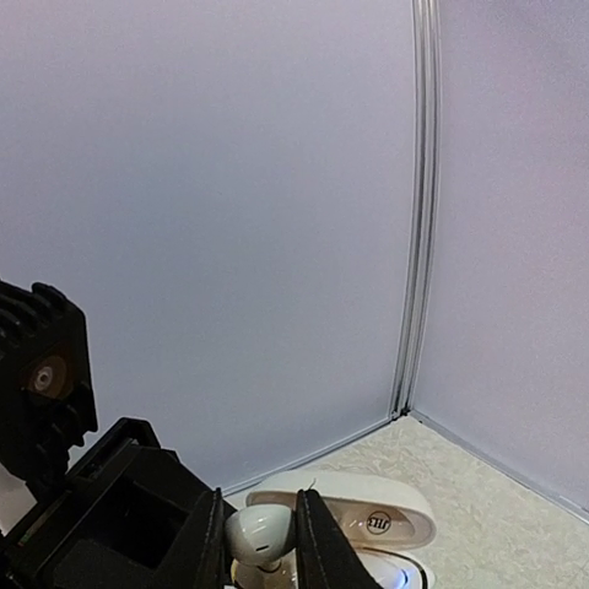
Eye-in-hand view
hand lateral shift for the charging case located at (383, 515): 3.1 cm right.
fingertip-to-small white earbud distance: 0.6 cm.
